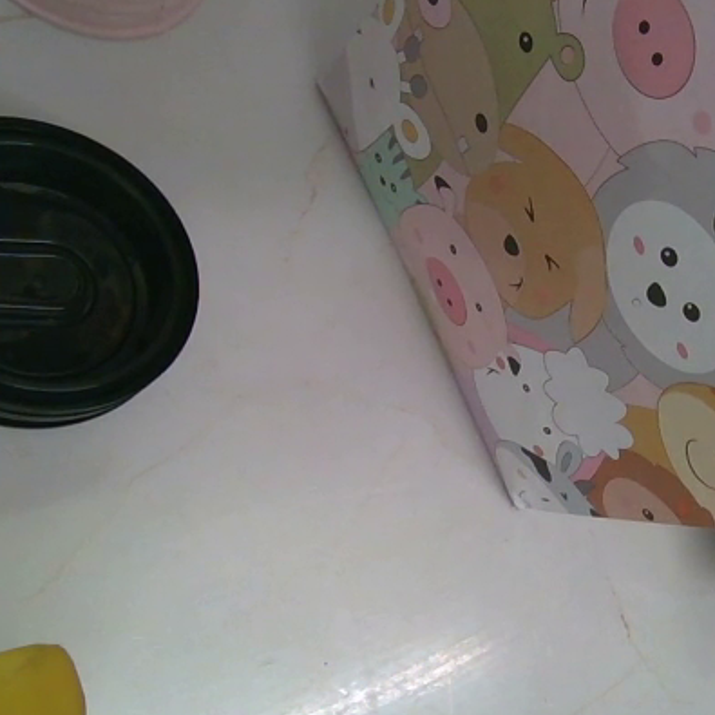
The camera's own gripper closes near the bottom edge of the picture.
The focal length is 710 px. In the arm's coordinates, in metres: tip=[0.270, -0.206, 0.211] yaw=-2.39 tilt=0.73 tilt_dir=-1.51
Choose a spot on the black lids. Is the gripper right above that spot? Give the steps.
Black lids: at (26, 266)
Going straight down, the gripper lands at: (173, 553)
Gap right in the image ≈ -0.051 m
Gap up in the image ≈ 0.092 m
Image right, in the arm's axes = (cos(yaw), sin(yaw)) = (cos(-2.39), sin(-2.39)) = (-0.731, -0.683)
Image up, in the arm's axes = (-sin(yaw), cos(yaw)) = (0.683, -0.731)
Move = gap right × image right + gap up × image up = -0.051 × (-0.731, -0.683) + 0.092 × (0.683, -0.731) = (0.100, -0.032) m
Target = tip + move = (0.270, -0.206) + (0.100, -0.032) = (0.370, -0.238) m
Distance to move = √(0.100² + (-0.032)²) = 0.105 m
Lined up (within 0.02 m)? 0.105 ≥ 0.02, so no
